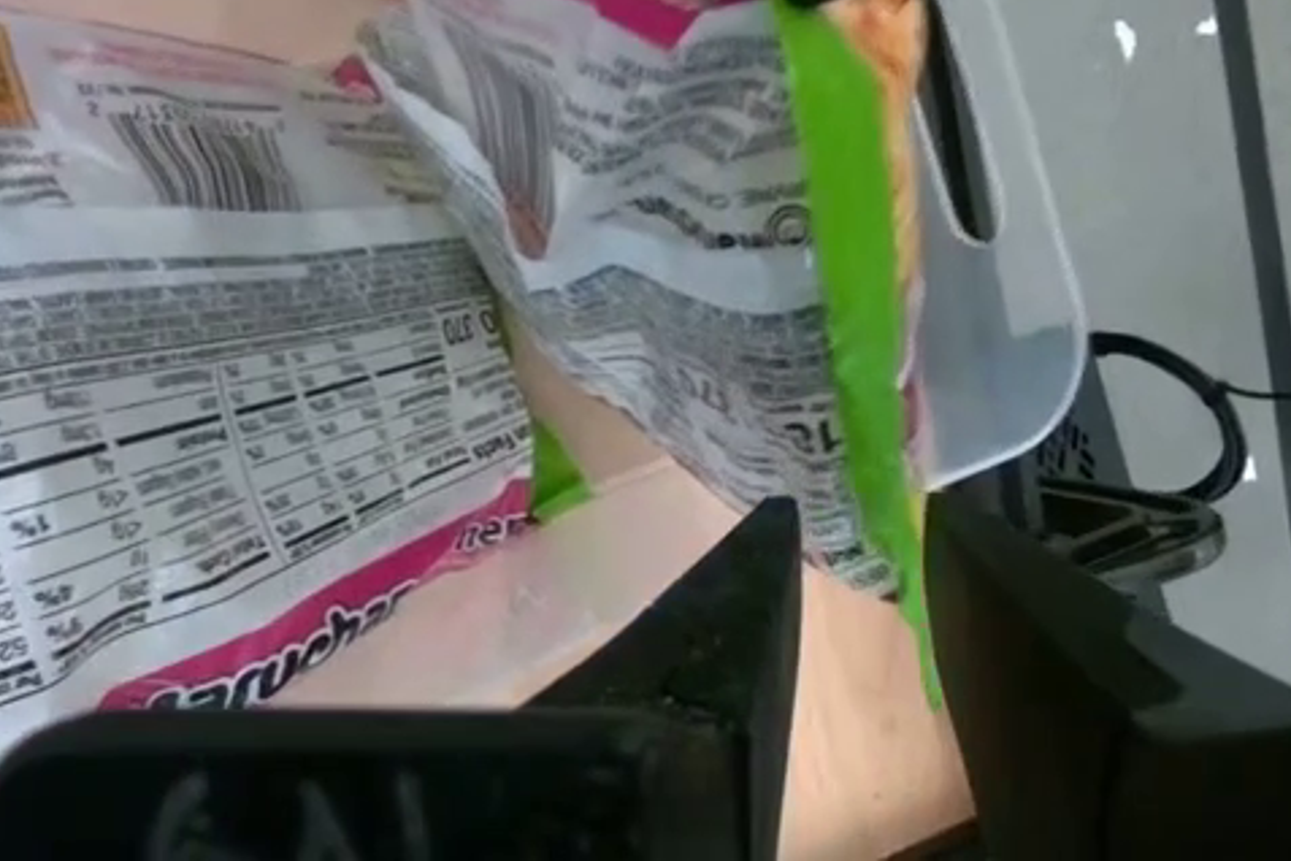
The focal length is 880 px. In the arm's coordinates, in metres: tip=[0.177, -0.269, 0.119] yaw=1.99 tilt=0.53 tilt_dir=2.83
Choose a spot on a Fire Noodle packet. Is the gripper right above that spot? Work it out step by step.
Fire Noodle packet: at (217, 418)
Going straight down, the gripper lands at: (854, 530)
Error right in the image ~ -0.078 m
Error up in the image ~ 0.014 m
Image right, in the arm's axes = (cos(yaw), sin(yaw)) = (cos(1.99), sin(1.99)) = (-0.407, 0.913)
Image up, in the arm's axes = (-sin(yaw), cos(yaw)) = (-0.913, -0.407)
Move = error right * image right + error up * image up = -0.078 * (-0.407, 0.913) + 0.014 * (-0.913, -0.407) = (0.019, -0.077) m
New position = tip + move = (0.177, -0.269) + (0.019, -0.077) = (0.196, -0.346) m
Length of the move = sqrt(0.019**2 + (-0.077)**2) = 0.079 m
Lined up (within 0.02 m)? 0.079 >= 0.02, so no
